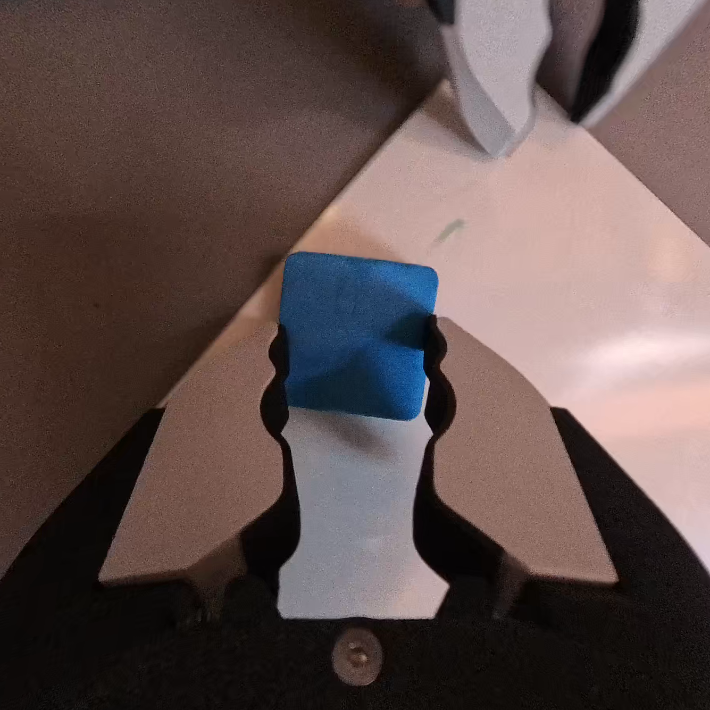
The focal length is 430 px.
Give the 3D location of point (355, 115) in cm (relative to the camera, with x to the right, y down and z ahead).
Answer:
(0.0, -8.5, 15.2)

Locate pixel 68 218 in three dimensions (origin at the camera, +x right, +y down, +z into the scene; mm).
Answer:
(-107, -51, 162)

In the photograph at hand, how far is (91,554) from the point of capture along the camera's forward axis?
2.54 inches

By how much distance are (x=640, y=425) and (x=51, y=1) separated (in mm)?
261

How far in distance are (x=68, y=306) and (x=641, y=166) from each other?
0.701ft

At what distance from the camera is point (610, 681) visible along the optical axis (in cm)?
4.7

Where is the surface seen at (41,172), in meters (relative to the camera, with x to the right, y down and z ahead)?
(-0.117, -0.068, 0.161)

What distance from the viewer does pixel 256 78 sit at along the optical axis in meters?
0.153

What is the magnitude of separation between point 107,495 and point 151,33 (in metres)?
0.163

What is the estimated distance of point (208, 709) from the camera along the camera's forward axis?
0.045 meters

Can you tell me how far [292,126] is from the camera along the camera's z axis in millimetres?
154

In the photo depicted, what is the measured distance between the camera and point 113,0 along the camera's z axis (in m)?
0.154

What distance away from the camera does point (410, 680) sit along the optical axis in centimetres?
4.7

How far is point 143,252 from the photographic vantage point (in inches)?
6.35

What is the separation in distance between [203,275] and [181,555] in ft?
0.385

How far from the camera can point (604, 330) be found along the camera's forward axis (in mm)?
151

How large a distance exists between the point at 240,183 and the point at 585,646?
0.160 m
